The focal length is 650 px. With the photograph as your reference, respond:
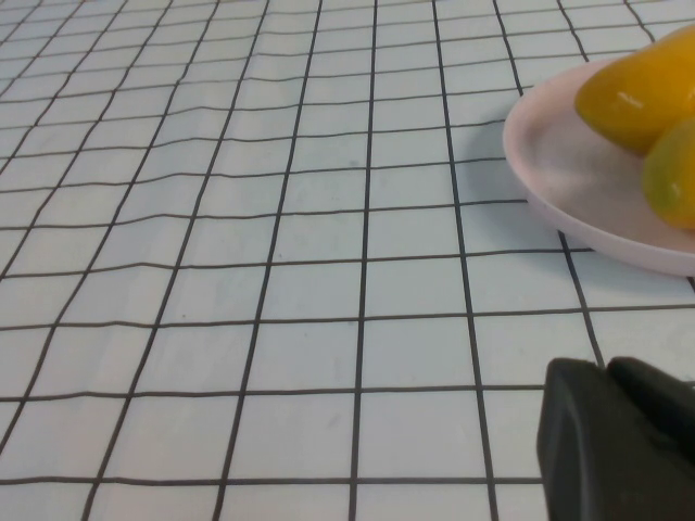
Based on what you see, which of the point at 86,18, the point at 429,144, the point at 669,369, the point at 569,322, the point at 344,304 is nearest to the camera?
the point at 669,369

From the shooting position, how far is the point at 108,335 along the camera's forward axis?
0.314 metres

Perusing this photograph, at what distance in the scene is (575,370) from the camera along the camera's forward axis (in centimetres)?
10.4

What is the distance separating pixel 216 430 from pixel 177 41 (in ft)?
1.339

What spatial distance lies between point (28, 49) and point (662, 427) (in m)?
0.645

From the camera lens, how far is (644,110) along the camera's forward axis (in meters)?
0.325

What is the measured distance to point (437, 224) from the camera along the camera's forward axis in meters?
0.345

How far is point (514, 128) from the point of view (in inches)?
14.41

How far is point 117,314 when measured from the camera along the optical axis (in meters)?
0.324

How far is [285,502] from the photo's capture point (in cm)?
24.0

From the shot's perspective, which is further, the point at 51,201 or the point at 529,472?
the point at 51,201

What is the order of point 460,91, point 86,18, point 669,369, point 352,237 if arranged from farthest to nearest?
1. point 86,18
2. point 460,91
3. point 352,237
4. point 669,369

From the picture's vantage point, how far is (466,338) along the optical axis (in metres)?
0.285

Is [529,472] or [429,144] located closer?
[529,472]

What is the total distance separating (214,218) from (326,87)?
0.514 ft

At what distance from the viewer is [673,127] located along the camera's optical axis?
30.1 cm

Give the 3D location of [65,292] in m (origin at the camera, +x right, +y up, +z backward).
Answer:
(-0.143, -0.012, -0.341)

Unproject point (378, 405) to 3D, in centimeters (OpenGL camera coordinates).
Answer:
(1.4, -5.5, -26.5)

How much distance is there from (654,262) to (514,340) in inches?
2.76

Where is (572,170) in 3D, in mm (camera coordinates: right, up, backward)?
(124, 54, -358)

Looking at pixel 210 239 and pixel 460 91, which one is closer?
pixel 210 239

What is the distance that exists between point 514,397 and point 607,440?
184 mm

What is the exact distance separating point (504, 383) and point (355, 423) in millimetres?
62
